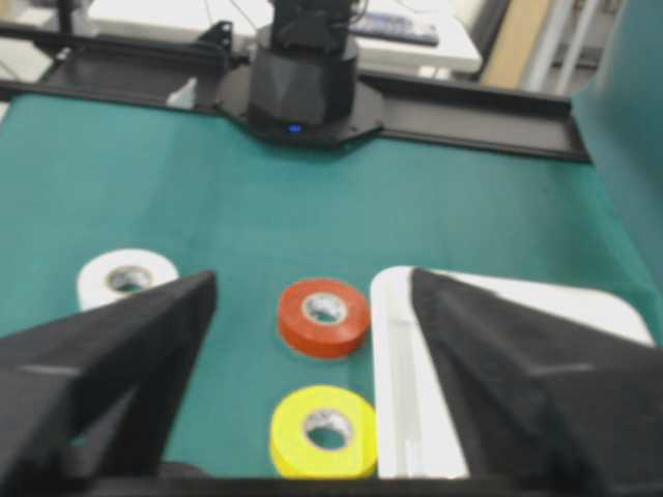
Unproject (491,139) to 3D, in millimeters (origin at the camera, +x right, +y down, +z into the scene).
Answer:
(201, -145, 821)

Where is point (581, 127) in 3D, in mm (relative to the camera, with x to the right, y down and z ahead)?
(323, -166, 854)

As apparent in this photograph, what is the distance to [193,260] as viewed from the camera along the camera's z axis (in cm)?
57.1

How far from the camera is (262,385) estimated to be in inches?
18.82

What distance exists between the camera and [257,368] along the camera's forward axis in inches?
19.27

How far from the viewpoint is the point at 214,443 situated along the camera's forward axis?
17.10 inches

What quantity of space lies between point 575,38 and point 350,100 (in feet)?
5.629

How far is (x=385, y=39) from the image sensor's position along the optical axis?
1.132m

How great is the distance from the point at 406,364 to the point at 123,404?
403 mm

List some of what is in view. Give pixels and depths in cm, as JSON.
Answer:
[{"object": "black metal rail", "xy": [477, 110], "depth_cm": 88.2}, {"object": "pale white table", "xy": [458, 51], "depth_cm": 113.1}]

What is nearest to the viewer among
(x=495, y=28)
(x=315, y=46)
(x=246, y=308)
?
(x=246, y=308)

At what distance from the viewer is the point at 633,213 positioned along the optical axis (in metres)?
0.687

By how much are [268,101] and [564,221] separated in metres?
0.344

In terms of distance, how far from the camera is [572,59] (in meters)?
2.230

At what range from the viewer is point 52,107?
740 mm

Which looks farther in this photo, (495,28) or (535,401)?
(495,28)

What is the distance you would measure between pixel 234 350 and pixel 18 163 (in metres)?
0.314

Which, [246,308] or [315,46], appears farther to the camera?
[315,46]
